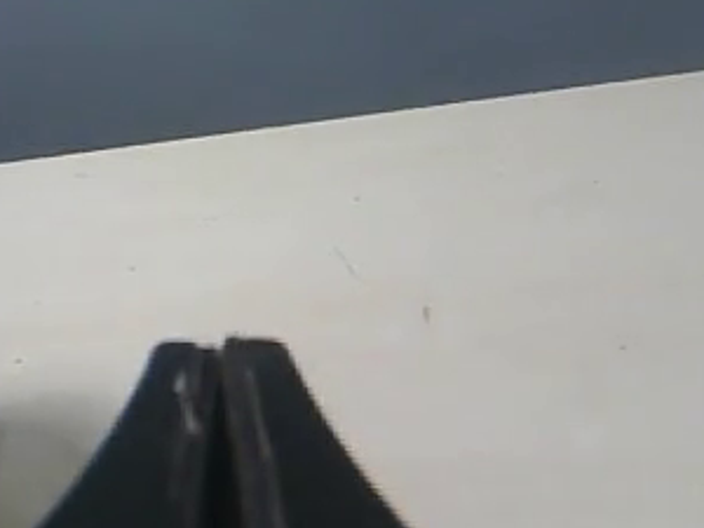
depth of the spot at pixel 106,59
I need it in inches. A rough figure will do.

39 inches

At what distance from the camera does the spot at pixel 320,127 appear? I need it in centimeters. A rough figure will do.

70 centimeters

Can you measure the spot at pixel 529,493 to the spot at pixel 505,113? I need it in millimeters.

272 millimeters

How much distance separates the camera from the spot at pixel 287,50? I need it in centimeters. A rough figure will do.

96 centimeters

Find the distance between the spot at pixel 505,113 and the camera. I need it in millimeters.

672 millimeters

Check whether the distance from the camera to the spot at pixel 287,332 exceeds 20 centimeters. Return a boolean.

true

